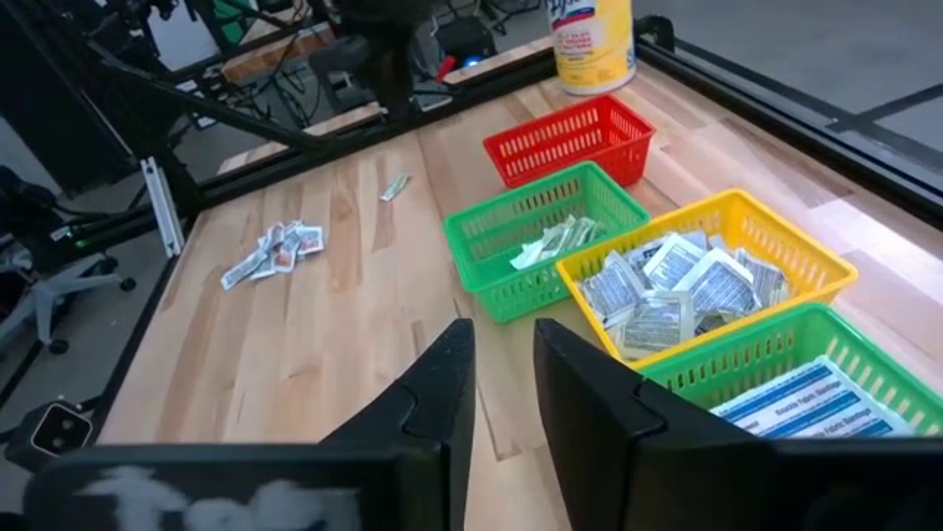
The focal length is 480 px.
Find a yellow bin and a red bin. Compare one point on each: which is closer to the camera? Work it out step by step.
Yellow bin: pixel (731, 216), depth ≈ 36.4 cm
Red bin: pixel (594, 132), depth ≈ 54.8 cm
Depths: 36.4 < 54.8
Closer: yellow bin
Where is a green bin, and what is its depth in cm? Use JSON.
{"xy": [506, 221], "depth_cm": 45.8}
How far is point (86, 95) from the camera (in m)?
0.639
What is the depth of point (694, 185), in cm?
46.5
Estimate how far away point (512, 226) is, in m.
0.462
